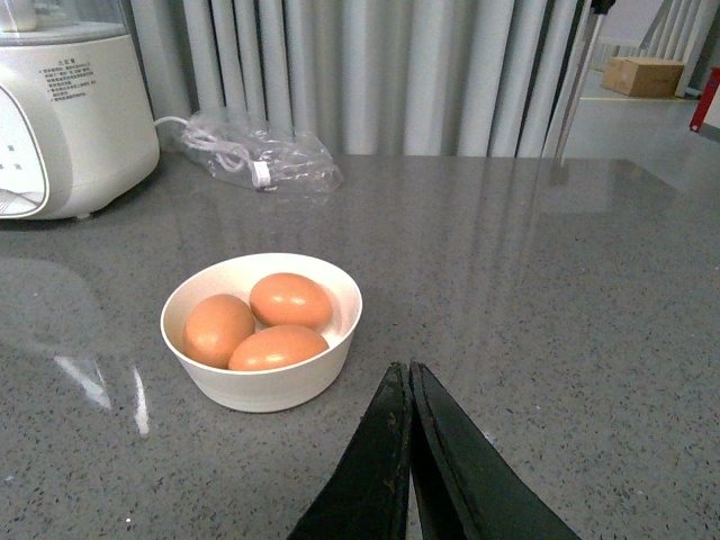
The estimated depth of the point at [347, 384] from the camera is 11 in.
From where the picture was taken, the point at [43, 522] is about 8 in away.
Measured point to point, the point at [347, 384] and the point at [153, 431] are 4 in apart.
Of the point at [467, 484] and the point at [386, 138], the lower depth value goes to the point at [467, 484].
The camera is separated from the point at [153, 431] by 10 in.
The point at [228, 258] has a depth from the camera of 16 in.
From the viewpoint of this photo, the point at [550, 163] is 26 in away.
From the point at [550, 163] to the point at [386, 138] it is 10 in.
